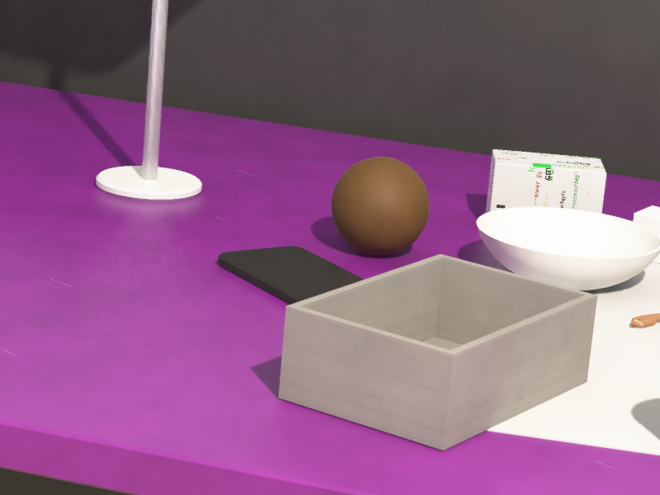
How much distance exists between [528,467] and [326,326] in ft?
0.47

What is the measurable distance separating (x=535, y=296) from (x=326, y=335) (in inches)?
6.74

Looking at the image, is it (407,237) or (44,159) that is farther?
(44,159)

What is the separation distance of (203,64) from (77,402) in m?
0.84

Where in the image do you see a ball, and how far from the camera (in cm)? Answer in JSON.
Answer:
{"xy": [379, 205], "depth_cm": 156.2}

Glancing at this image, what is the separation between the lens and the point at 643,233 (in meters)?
1.60

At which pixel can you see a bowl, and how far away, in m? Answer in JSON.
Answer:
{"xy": [571, 241], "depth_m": 1.628}

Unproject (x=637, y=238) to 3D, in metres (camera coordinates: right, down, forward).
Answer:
(0.228, -0.006, 1.604)

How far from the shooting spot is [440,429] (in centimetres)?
121.9

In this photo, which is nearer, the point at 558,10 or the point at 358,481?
the point at 358,481

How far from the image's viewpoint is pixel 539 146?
1966 millimetres

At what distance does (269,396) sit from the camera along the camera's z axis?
4.223 ft

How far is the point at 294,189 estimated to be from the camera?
69.84 inches

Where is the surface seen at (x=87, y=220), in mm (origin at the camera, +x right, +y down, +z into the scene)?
(-182, -20, 1629)

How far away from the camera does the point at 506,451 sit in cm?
123.1

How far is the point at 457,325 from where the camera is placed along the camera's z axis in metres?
1.40

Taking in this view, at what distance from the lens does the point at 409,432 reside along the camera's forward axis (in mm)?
1232

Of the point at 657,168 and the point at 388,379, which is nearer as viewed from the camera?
the point at 388,379

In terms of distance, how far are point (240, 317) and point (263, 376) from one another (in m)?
0.12
